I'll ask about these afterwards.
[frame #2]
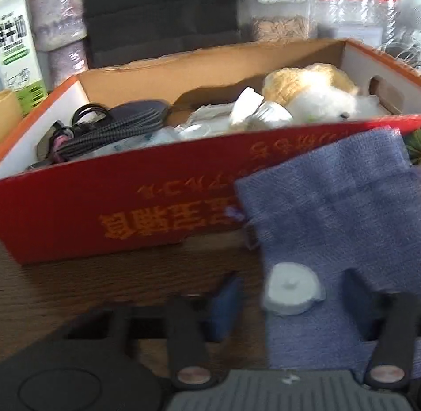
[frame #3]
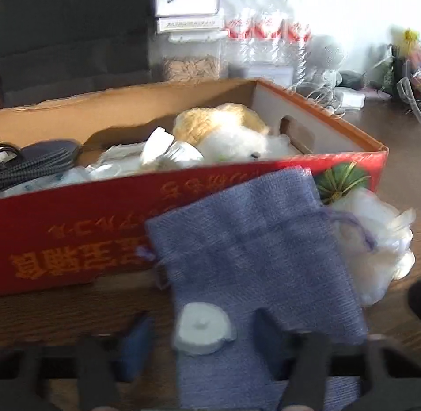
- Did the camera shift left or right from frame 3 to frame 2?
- Left
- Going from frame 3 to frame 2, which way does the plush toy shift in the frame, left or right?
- Right
